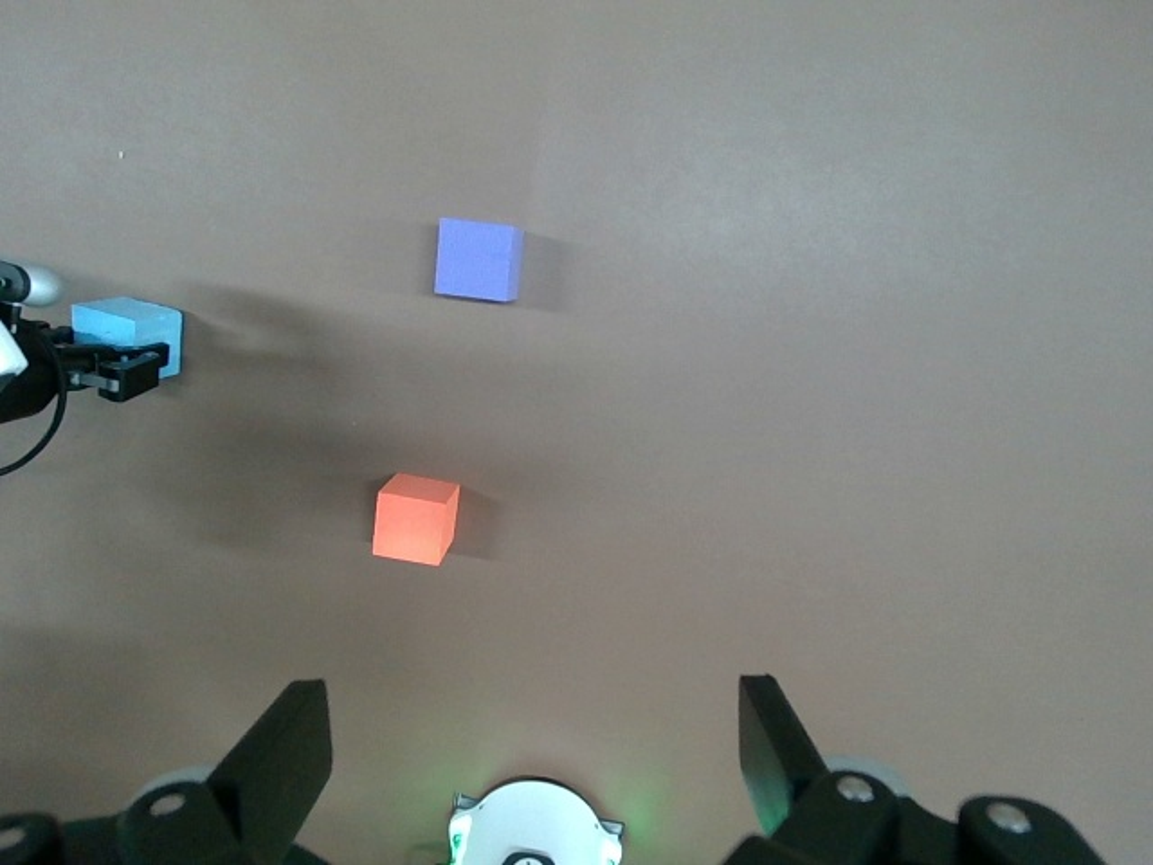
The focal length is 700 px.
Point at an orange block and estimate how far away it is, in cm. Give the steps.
Position in the image: (415, 505)
Endpoints: (407, 559), (422, 477)
Apparent size = √((422 − 407)² + (559 − 477)²) = 83 px
Actual size ≈ 7.7 cm
Depth = focal length × actual size / apparent size = 700 × 7.7 / 83 = 64.9 cm
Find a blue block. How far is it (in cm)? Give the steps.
Position in the image: (478, 253)
Endpoints: (438, 256), (519, 264)
Apparent size = √((519 − 438)² + (264 − 256)²) = 81 px
Actual size ≈ 6.5 cm
Depth = focal length × actual size / apparent size = 700 × 6.5 / 81 = 56.2 cm
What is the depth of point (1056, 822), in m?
0.094
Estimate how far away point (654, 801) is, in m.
0.747
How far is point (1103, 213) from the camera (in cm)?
57.1
